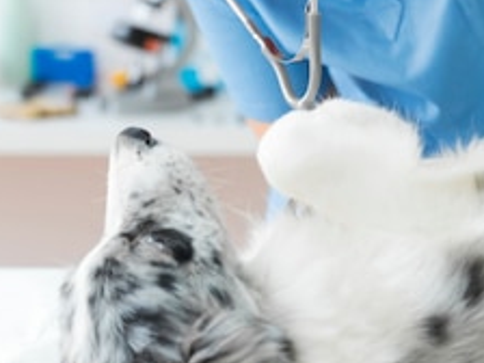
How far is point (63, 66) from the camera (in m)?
3.330
